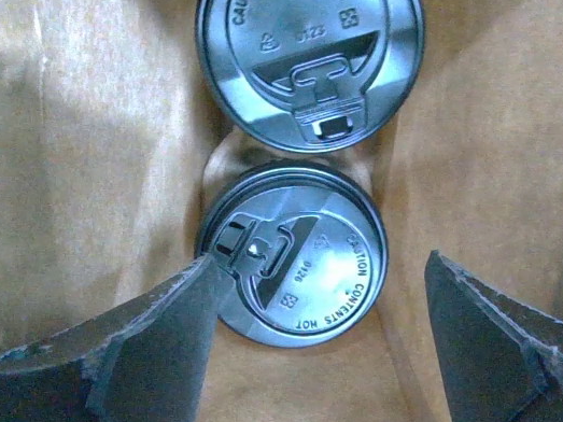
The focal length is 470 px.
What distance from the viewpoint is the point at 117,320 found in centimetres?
9.6

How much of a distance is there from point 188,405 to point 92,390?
51mm

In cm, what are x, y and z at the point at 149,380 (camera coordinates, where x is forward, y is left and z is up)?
(9.2, 2.5, -3.3)

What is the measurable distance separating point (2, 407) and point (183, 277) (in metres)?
0.070

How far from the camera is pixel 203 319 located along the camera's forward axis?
0.429ft

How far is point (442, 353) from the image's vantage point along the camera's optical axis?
0.398ft

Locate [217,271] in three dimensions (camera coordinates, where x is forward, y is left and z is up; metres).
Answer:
(0.146, 0.019, -0.019)

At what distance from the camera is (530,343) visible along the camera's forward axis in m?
0.073

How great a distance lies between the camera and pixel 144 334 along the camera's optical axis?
0.090 meters

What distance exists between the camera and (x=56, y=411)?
0.203 feet

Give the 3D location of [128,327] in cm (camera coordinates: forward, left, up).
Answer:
(9.0, 2.8, -2.2)

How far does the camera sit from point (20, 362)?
0.240ft

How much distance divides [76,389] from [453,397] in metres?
0.086

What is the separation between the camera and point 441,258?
0.132 m

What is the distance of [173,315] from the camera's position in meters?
0.105
